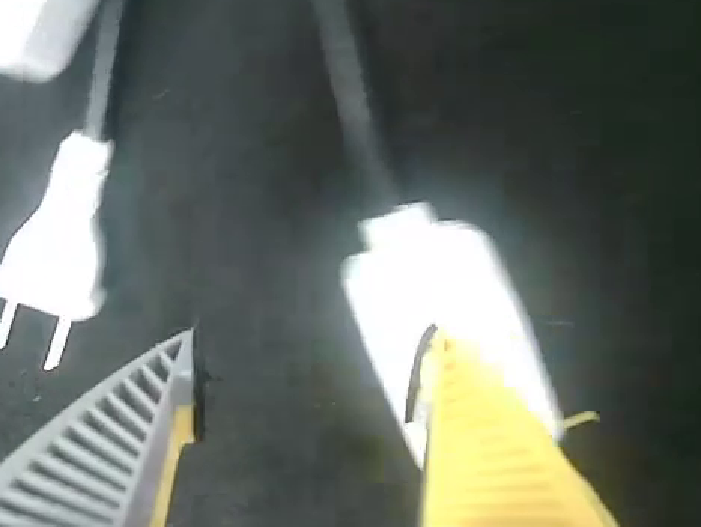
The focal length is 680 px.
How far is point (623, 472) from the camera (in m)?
0.167
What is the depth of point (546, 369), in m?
0.163
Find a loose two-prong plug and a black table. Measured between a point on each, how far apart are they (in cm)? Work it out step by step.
Loose two-prong plug: pixel (54, 244), depth ≈ 15.9 cm
Black table: pixel (649, 86), depth ≈ 14.9 cm
Gap in the image plane ≈ 13.7 cm
Depth gap = 15.9 - 14.9 = 1.0 cm
Distance = √(gap in the image plane² + depth gap²) = √(13.7² + 1.0²) = 13.7 cm
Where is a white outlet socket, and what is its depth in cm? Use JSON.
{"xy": [438, 283], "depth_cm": 15.7}
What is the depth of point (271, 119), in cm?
15.6
